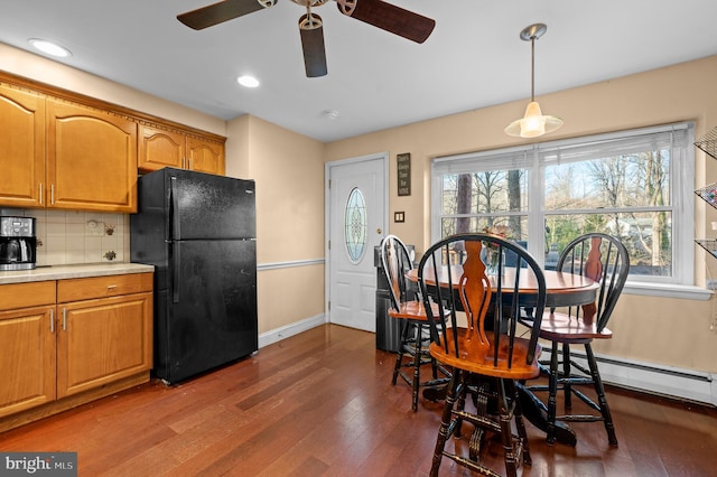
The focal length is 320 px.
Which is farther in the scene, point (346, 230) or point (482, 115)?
point (346, 230)

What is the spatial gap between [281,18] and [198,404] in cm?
247

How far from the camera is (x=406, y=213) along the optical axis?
11.4 feet

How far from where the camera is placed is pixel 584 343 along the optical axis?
167 centimetres

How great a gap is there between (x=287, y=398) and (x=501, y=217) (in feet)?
7.98

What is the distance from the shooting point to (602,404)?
1705 millimetres

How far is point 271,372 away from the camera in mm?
2615

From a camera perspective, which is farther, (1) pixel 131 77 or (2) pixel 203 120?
(2) pixel 203 120

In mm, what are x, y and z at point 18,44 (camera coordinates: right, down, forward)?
(-2185, -1249, 2027)

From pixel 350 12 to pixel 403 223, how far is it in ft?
7.73

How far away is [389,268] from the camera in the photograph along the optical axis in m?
2.29

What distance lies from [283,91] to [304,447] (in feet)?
8.48

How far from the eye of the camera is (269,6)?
4.29 ft

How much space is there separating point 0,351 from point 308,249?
2.58 metres

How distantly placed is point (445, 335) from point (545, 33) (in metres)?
1.88

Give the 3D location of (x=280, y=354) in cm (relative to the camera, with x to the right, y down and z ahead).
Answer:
(-74, 111, 301)

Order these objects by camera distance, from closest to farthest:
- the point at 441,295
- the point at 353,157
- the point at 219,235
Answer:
the point at 441,295
the point at 219,235
the point at 353,157

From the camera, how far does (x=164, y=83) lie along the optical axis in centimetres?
253

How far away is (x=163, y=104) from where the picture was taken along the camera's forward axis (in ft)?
9.21

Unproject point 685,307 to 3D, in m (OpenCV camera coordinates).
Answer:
(2.28, 0.48, 2.21)

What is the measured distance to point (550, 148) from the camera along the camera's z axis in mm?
2760

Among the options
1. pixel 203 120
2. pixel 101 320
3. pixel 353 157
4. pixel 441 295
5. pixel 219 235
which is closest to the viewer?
pixel 441 295

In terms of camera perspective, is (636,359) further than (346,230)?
No
